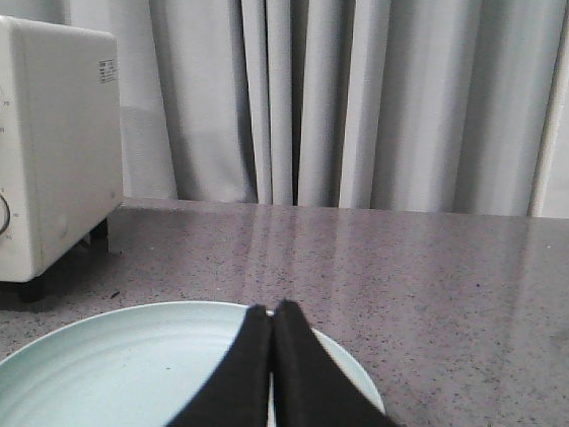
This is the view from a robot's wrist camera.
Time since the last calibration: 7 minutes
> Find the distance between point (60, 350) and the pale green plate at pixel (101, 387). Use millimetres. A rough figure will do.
35
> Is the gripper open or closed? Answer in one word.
Closed
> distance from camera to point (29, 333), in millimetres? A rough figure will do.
343
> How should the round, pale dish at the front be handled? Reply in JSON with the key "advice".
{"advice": "Grip it gently by the rim and keep it level while lifting."}
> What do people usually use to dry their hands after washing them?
A towel
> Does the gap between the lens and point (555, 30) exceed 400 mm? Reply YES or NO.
YES
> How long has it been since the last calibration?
It has been 7 minutes since the last calibration.
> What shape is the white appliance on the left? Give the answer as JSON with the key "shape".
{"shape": "boxy with rounded corners"}
